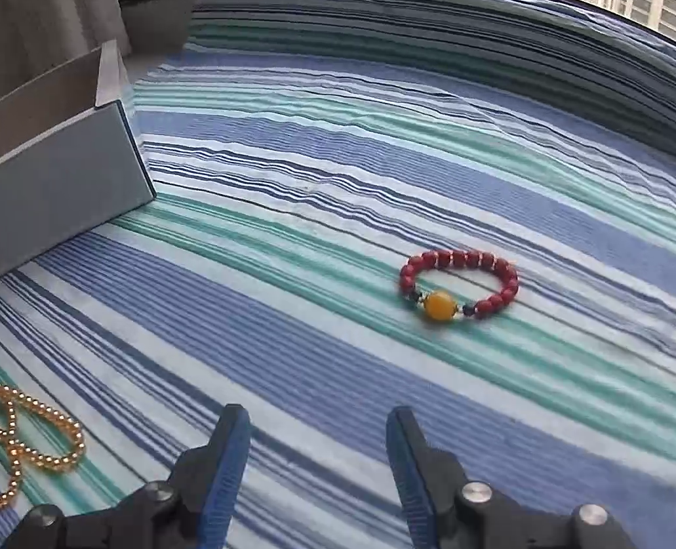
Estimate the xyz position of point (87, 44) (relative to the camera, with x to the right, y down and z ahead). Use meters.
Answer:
(-0.554, -0.532, 0.671)

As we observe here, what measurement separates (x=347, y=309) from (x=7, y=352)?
261 mm

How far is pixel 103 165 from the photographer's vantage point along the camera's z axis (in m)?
0.296

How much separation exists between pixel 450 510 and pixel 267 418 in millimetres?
144

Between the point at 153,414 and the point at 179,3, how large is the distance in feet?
2.537

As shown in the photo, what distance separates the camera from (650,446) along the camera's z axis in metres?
0.171

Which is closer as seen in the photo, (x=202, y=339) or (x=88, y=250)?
(x=202, y=339)

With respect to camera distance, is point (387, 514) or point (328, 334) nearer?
point (387, 514)

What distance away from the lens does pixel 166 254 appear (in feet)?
0.933

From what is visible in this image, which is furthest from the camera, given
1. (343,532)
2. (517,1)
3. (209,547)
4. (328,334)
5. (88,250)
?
(517,1)

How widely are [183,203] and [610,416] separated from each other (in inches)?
13.95

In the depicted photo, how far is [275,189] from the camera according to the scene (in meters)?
0.326

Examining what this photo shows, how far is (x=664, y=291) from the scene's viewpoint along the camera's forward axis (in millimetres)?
232

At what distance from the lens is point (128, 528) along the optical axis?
5.9 centimetres

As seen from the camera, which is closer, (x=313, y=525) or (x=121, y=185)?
(x=313, y=525)

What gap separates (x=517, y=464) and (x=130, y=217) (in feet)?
1.136

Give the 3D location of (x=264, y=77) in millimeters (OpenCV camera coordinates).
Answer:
(-98, -273, 502)

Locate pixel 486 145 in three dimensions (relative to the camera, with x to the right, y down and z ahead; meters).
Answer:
(0.143, -0.125, 0.356)

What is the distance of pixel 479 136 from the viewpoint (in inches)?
14.32

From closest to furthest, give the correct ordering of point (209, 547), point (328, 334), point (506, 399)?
point (209, 547), point (506, 399), point (328, 334)

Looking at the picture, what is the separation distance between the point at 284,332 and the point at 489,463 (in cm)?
13.6

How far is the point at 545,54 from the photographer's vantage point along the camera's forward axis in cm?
39.8

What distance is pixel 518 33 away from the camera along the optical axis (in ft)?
1.308
